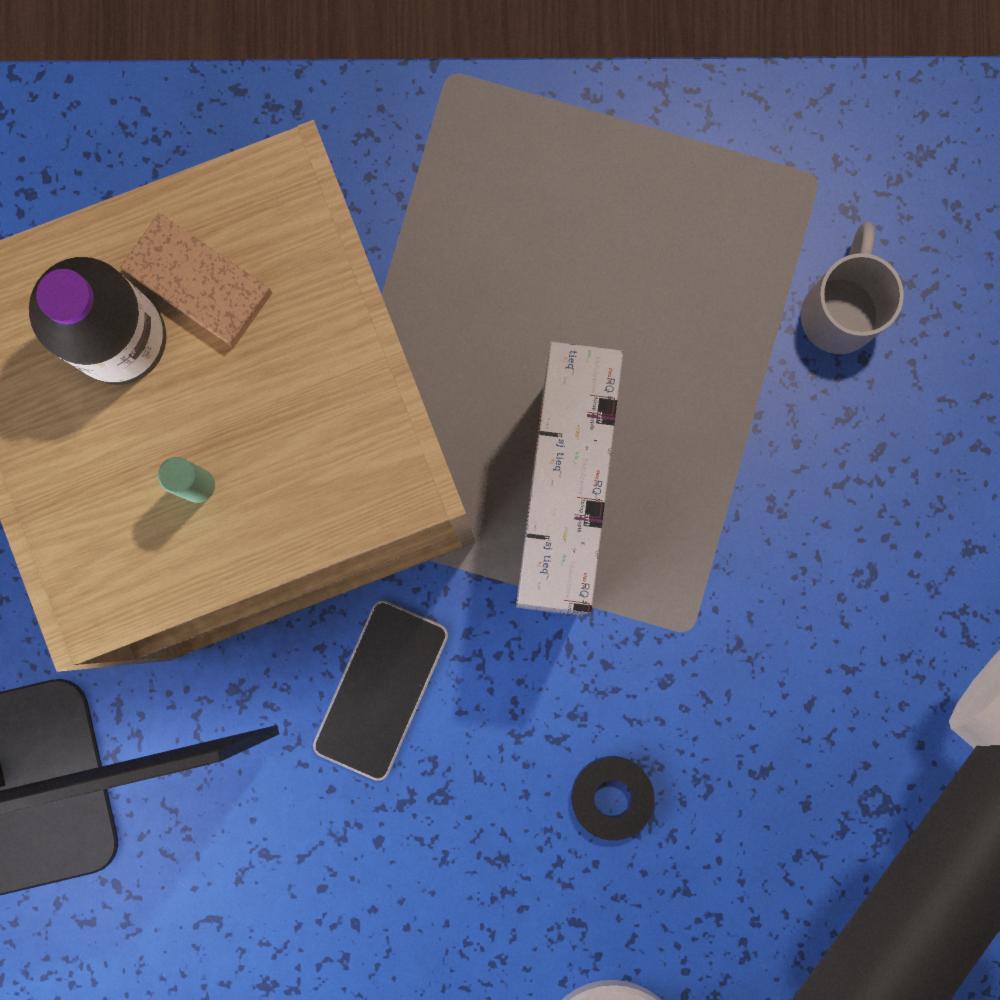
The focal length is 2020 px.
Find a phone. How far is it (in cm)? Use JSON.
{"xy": [380, 690], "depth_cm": 173.9}
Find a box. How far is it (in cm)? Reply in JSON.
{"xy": [196, 279], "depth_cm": 130.0}
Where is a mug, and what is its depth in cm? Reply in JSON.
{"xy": [853, 299], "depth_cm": 176.4}
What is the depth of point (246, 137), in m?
1.778
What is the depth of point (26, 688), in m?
1.738
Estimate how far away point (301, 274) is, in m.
1.320
